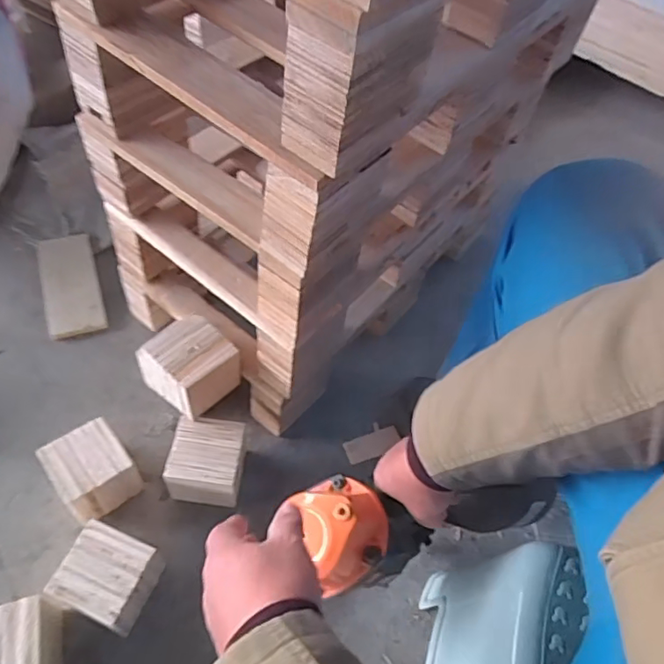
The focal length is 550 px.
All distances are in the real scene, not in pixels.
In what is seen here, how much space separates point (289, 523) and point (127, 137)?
48.1 cm

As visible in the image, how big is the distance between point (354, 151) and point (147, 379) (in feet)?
1.837

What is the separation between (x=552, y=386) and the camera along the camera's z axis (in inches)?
15.89

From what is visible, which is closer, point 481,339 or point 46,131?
point 481,339

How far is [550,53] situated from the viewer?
2.579 feet

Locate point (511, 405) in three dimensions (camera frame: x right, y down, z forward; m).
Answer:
(0.139, 0.057, 0.429)

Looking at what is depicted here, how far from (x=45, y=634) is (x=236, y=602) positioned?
0.458 metres

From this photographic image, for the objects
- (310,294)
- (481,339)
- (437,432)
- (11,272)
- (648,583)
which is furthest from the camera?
(11,272)

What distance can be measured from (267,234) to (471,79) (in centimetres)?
27.7

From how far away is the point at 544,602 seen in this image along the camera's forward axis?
48.9 cm

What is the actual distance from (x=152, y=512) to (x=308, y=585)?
500mm

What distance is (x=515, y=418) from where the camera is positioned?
42.6cm

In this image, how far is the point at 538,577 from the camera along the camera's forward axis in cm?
52.0

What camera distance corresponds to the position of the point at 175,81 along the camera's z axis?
0.506 metres

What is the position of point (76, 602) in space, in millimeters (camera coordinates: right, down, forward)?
(-298, 315, 646)

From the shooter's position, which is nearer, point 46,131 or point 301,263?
point 301,263

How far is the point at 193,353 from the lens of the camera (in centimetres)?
74.7

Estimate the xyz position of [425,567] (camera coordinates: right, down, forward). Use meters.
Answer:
(0.135, 0.340, 0.797)

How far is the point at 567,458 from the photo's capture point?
1.337ft

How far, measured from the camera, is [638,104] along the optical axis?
56.76 inches

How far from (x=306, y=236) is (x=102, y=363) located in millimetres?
541

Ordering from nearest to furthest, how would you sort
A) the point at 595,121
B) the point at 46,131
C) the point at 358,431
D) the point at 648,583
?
1. the point at 648,583
2. the point at 358,431
3. the point at 46,131
4. the point at 595,121
